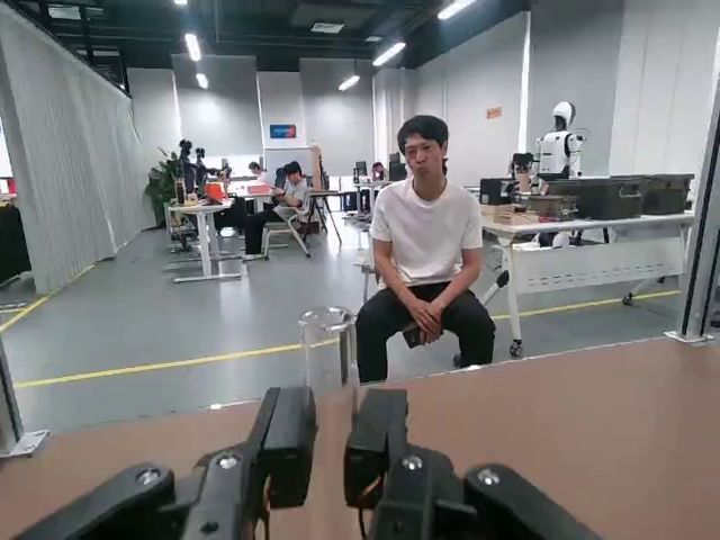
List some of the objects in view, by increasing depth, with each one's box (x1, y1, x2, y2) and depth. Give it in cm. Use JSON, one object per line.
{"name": "cardboard box", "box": [494, 212, 540, 225], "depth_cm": 239.9}
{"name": "black storage box", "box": [547, 177, 644, 220], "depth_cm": 245.9}
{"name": "black storage box", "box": [479, 177, 513, 206], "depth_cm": 251.0}
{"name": "cardboard box", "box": [480, 204, 515, 218], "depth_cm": 252.4}
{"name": "black storage box", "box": [642, 174, 694, 215], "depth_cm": 257.4}
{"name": "white table", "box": [484, 212, 694, 358], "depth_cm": 265.7}
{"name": "white humanoid robot", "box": [536, 101, 584, 181], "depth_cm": 363.2}
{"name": "white table", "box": [169, 199, 245, 282], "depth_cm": 450.0}
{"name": "white curtain", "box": [0, 3, 154, 292], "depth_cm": 465.8}
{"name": "office chair", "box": [262, 190, 310, 260], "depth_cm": 516.5}
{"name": "office chair", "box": [274, 168, 286, 189], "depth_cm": 552.5}
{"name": "white table", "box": [228, 180, 272, 199], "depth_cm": 614.5}
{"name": "whiteboard", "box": [264, 147, 313, 178], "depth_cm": 657.4}
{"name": "white curtain", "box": [372, 68, 416, 163], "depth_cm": 662.0}
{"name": "green potted plant", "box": [145, 148, 180, 227], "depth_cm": 679.5}

